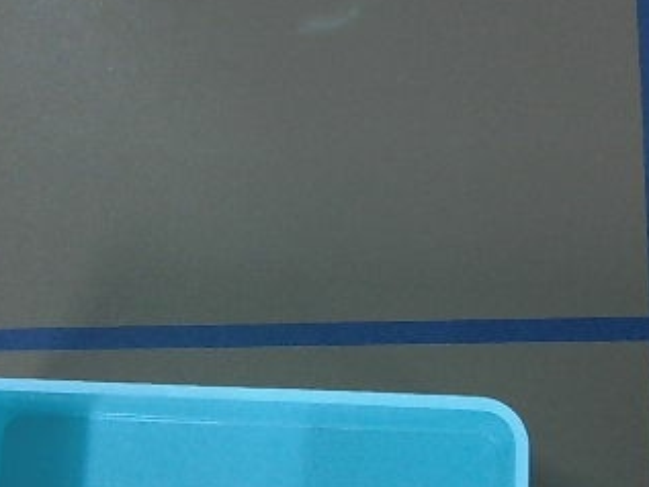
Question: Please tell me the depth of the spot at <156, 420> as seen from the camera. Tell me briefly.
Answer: Somewhere near 42.1 centimetres.

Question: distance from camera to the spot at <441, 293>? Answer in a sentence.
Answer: It's about 40.7 centimetres away.

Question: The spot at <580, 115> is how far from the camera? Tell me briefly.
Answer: Estimated at 40.8 centimetres.

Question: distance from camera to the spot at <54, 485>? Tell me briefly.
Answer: 42.5 centimetres from the camera.

